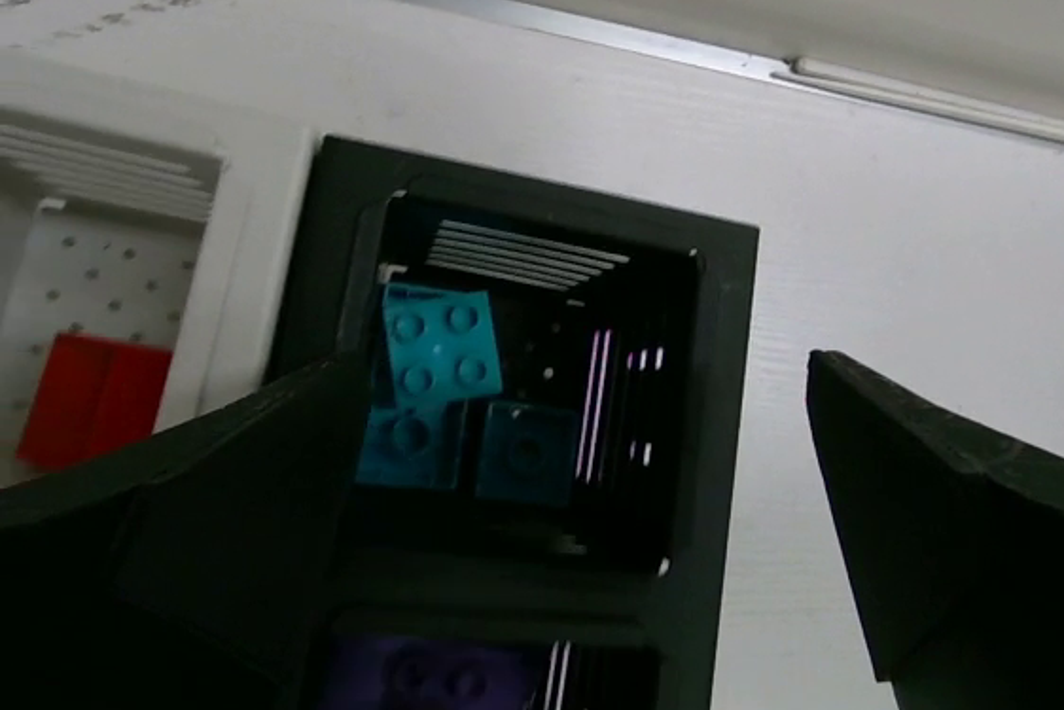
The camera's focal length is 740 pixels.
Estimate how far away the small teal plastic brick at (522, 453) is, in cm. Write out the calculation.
Actual span ≈ 3.0 cm
Edge pixels: (482, 448), (574, 460)
Span in the image = √((574 - 482)² + (460 - 448)²) = 93 px
Depth = focal length · actual span / span in the image = 740 · 3.0 / 93 = 23.9 cm
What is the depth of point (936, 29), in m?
0.340
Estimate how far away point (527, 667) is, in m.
0.200
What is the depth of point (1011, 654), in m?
0.074
